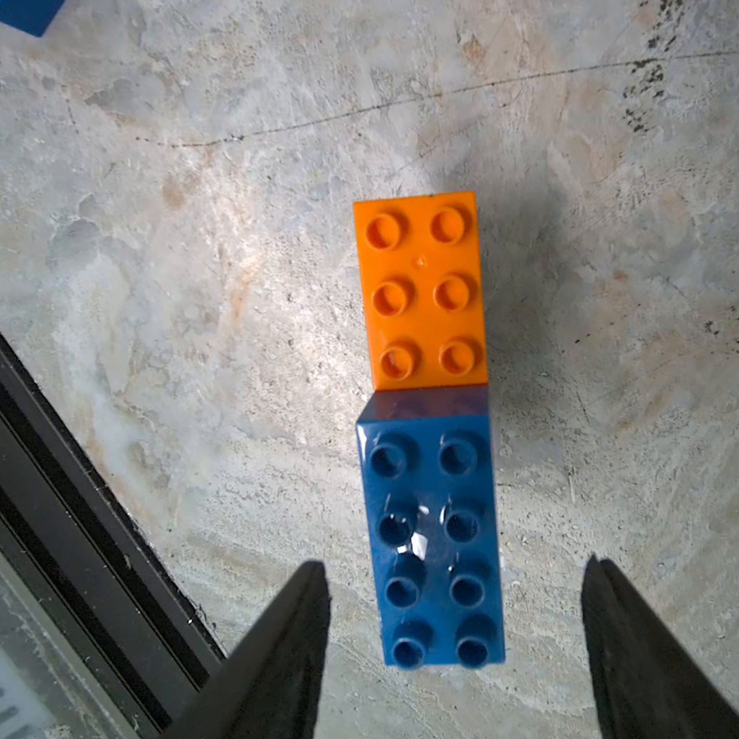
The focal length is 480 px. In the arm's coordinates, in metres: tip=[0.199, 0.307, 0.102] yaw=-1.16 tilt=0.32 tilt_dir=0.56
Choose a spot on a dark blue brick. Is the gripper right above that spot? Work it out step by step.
Dark blue brick: pixel (426, 446)
Going straight down, the gripper lands at: (448, 536)
Gap right in the image ≈ -0.006 m
Gap up in the image ≈ 0.020 m
Image right, in the arm's axes = (cos(yaw), sin(yaw)) = (cos(-1.16), sin(-1.16)) = (0.399, -0.917)
Image up, in the arm's axes = (-sin(yaw), cos(yaw)) = (0.917, 0.399)
Move = gap right * image right + gap up * image up = -0.006 * (0.399, -0.917) + 0.020 * (0.917, 0.399) = (0.016, 0.013) m
Target = tip + move = (0.199, 0.307) + (0.016, 0.013) = (0.215, 0.320) m
Length of the move = sqrt(0.016^2 + 0.013^2) = 0.021 m
Lined up (within 0.02 m)? 0.021 >= 0.02, so no
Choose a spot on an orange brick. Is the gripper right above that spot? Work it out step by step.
Orange brick: pixel (421, 233)
Going straight down, the gripper lands at: (448, 536)
Gap right in the image ≈ -0.008 m
Gap up in the image ≈ 0.066 m
Image right, in the arm's axes = (cos(yaw), sin(yaw)) = (cos(-1.16), sin(-1.16)) = (0.399, -0.917)
Image up, in the arm's axes = (-sin(yaw), cos(yaw)) = (0.917, 0.399)
Move = gap right * image right + gap up * image up = -0.008 * (0.399, -0.917) + 0.066 * (0.917, 0.399) = (0.057, 0.034) m
Target = tip + move = (0.199, 0.307) + (0.057, 0.034) = (0.256, 0.341) m
Length of the move = sqrt(0.057^2 + 0.034^2) = 0.066 m
Lined up (within 0.02 m)? 0.066 >= 0.02, so no
